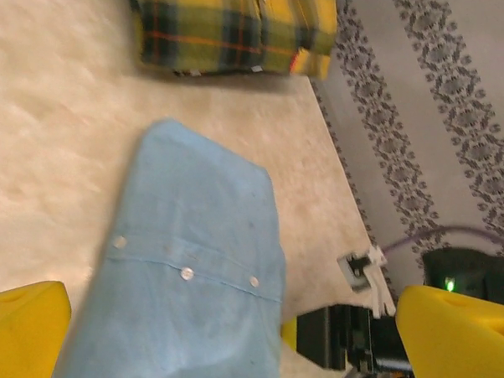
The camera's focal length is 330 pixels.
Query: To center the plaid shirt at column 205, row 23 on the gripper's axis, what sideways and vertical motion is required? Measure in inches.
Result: Left by 1.3 in and up by 2.6 in
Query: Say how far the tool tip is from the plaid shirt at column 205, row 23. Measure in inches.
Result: About 13.8 in
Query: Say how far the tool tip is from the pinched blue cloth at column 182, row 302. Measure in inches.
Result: About 9.3 in
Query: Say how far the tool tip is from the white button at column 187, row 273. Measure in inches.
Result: About 9.4 in
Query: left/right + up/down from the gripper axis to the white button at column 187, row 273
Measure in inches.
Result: Left by 1.8 in and down by 6.0 in
